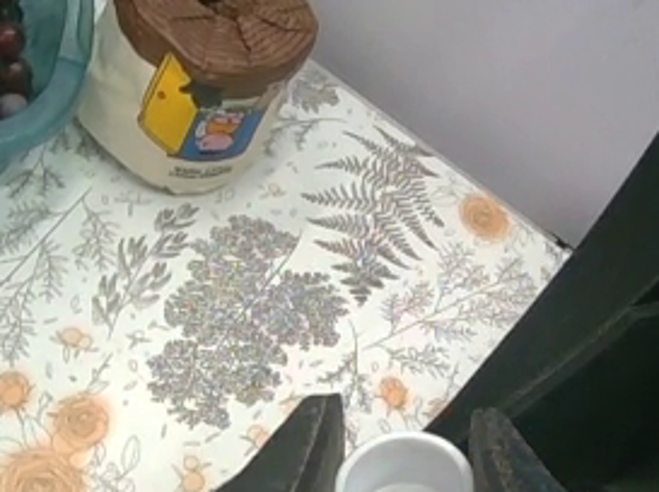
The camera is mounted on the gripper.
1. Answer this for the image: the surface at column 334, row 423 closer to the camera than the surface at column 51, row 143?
Yes.
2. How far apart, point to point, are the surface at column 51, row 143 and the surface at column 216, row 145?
107 mm.
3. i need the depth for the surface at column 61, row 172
596 mm.
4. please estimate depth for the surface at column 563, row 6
628 mm.
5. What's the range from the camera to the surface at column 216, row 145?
579 mm.
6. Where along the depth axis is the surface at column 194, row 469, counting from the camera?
518 mm.
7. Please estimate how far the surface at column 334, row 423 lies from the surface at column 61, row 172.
496 mm.
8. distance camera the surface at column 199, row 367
553 mm.
